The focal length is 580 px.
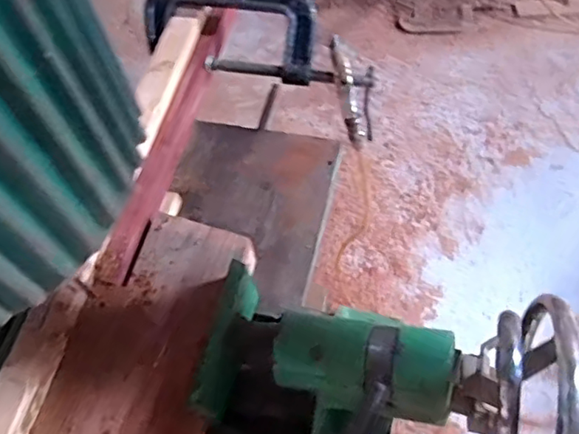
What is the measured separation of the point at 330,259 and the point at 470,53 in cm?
79.8

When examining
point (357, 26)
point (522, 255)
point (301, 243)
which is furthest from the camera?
point (357, 26)

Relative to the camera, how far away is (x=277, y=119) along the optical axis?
5.741 feet

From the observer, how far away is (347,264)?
1473 millimetres

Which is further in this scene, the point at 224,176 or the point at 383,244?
the point at 383,244

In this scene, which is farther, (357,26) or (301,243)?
(357,26)

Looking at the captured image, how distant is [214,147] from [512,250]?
104.3 centimetres

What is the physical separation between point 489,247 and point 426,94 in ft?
1.680

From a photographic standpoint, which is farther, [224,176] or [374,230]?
[374,230]

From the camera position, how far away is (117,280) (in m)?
0.513

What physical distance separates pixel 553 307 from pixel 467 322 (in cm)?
89.7

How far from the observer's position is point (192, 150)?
25.13 inches

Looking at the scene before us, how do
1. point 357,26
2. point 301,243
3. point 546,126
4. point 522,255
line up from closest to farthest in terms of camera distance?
point 301,243
point 522,255
point 546,126
point 357,26

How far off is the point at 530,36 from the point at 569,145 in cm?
40.0

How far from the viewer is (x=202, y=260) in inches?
20.59

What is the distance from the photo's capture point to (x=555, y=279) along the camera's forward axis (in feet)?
4.623

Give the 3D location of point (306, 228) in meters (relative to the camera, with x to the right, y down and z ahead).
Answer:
(0.017, 0.012, 0.580)

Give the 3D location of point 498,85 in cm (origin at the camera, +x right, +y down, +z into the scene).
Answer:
(61.7, -38.8, 170.5)

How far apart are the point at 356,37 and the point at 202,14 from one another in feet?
4.364

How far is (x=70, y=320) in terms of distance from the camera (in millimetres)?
493

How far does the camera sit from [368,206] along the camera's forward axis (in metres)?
1.550

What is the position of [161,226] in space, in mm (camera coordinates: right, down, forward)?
(-120, 9, 542)

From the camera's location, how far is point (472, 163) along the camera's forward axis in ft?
5.214
